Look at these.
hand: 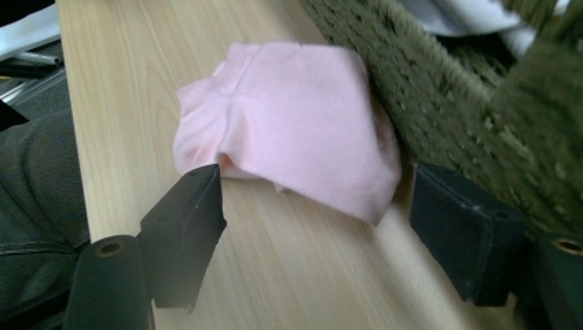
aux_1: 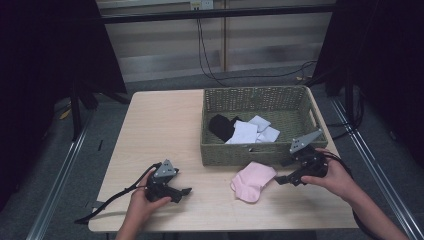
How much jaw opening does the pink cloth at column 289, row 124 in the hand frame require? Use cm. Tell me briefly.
Around 7.9 cm, I'd say.

